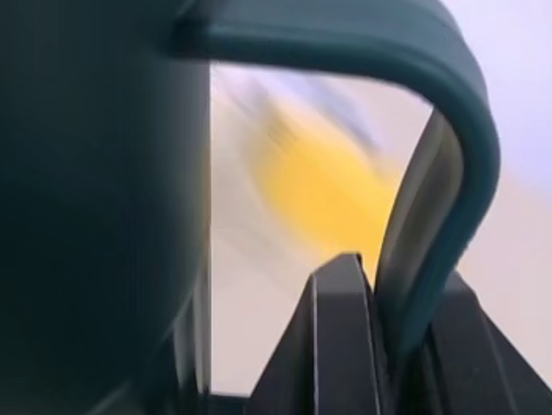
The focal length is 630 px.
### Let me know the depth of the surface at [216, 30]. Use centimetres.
5.8cm

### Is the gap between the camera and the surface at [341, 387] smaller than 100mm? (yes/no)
yes

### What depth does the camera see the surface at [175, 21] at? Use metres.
0.062m

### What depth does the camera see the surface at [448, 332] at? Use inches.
2.6in

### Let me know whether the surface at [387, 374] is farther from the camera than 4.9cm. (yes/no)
yes

